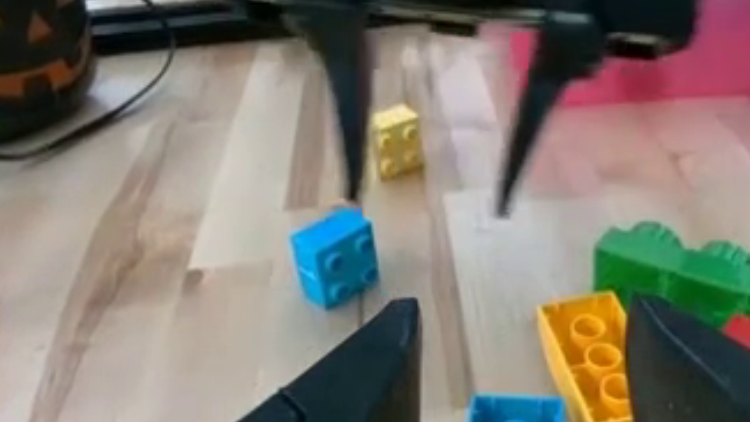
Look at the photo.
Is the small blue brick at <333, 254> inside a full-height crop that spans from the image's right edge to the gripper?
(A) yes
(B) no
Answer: (B)
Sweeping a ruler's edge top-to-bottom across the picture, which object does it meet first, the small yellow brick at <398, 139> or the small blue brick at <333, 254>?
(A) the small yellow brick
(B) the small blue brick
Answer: (A)
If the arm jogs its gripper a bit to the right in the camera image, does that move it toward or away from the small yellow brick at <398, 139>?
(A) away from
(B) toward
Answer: (A)
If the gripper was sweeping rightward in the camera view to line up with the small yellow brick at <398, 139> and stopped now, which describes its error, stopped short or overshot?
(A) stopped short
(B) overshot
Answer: (B)
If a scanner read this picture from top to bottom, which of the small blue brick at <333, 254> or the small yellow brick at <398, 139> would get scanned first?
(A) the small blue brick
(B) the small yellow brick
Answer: (B)
